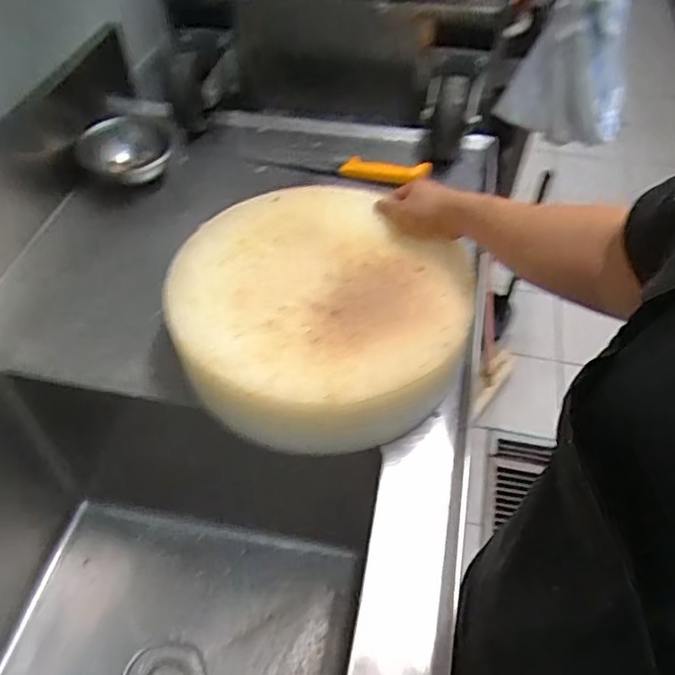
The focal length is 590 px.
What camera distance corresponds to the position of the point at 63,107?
949mm

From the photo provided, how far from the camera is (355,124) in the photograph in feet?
3.550

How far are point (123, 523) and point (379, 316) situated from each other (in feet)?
1.935

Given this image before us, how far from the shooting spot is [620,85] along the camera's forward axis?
116.4 centimetres

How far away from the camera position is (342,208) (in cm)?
79.9

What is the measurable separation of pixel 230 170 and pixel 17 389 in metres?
0.510

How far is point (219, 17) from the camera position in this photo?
3.467ft

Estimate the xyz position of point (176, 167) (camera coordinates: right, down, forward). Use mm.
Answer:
(-261, -273, 965)

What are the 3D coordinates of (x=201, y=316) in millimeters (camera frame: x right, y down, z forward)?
(-156, -24, 672)

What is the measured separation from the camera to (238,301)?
70.5cm

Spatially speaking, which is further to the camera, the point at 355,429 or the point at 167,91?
the point at 167,91

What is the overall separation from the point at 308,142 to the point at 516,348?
1.015 metres

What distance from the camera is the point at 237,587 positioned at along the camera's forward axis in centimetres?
89.6

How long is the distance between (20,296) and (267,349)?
1.324 ft

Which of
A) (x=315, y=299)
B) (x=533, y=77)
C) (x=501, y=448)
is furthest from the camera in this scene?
(x=501, y=448)

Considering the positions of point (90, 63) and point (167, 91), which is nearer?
point (90, 63)

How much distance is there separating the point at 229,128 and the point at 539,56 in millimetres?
614

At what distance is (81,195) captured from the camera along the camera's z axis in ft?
3.073

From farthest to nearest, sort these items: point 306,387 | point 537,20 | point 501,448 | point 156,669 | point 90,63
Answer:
point 501,448
point 537,20
point 90,63
point 156,669
point 306,387

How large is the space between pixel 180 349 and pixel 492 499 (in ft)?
3.856

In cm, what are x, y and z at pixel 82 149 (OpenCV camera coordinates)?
(-41.5, -30.4, 97.3)

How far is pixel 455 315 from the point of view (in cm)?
67.0

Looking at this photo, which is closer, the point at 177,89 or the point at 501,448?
the point at 177,89
